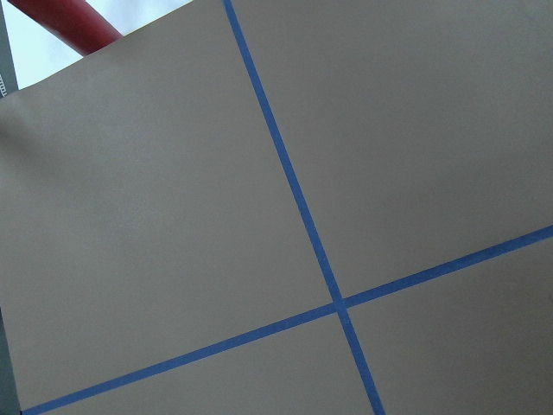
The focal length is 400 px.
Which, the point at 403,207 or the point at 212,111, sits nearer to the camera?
the point at 403,207

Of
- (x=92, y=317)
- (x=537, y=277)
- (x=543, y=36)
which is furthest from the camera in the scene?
(x=92, y=317)

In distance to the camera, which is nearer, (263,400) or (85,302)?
(263,400)

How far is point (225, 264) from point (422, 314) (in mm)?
205

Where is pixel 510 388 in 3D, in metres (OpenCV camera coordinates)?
(0.209, 0.160, 0.358)

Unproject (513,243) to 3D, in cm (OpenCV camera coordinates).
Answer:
(22.0, 3.1, 37.4)

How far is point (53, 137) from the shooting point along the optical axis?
51.7 cm

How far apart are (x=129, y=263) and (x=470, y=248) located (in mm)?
365

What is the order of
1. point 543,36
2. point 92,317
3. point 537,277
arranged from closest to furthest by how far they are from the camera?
point 537,277 < point 543,36 < point 92,317

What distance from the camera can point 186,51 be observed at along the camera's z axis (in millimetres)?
488

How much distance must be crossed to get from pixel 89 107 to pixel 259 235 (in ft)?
0.921

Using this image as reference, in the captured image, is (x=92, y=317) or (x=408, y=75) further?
(x=92, y=317)

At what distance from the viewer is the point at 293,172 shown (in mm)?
434

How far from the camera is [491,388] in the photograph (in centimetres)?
36.1

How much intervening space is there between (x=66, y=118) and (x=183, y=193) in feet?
0.647

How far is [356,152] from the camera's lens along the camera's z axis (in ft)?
1.381

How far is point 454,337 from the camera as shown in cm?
37.4

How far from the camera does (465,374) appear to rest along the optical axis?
1.206ft

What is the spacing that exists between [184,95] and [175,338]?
0.918ft

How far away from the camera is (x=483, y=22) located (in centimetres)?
40.9

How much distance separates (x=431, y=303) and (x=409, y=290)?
0.078 feet

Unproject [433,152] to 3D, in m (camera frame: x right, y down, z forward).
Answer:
(0.157, -0.057, 0.403)

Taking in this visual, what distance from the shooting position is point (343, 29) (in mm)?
444
